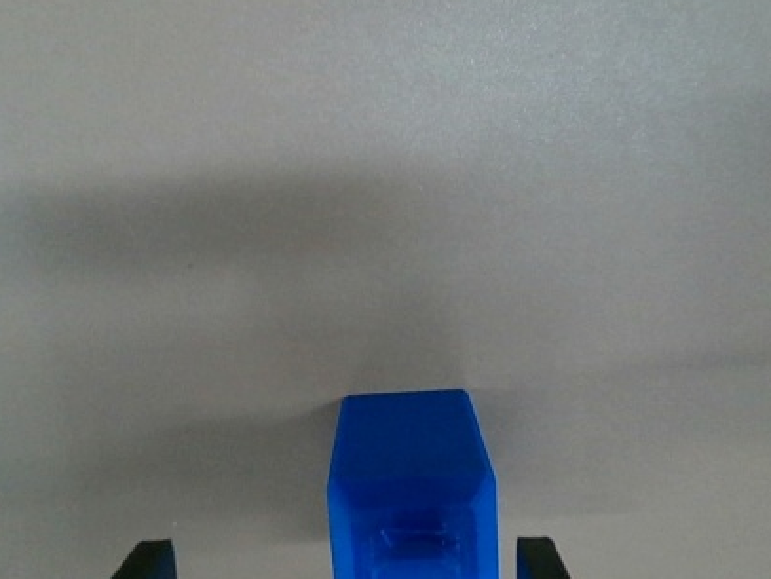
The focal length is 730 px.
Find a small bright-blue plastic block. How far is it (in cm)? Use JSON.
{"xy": [413, 475], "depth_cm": 19.5}
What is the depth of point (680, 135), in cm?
24.2
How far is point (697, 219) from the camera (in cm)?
24.8
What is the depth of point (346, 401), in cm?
25.6
